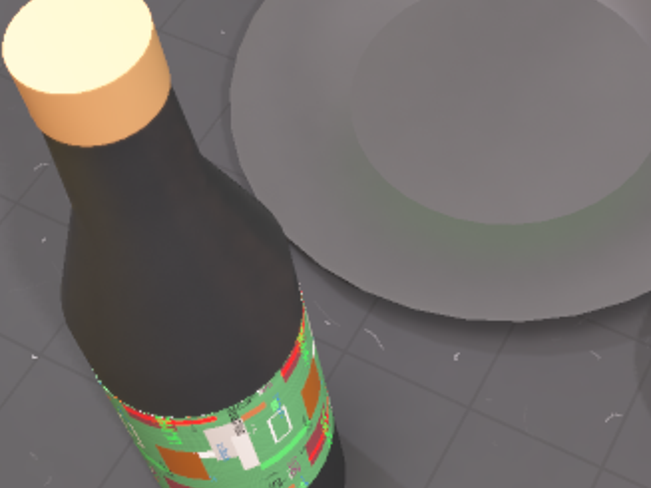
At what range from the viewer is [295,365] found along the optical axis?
35.5 cm

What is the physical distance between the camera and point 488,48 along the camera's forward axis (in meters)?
0.541

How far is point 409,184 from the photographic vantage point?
1.668 feet

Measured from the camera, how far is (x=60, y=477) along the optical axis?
46.4 cm

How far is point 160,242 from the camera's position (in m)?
0.298

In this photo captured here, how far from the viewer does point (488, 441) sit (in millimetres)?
451
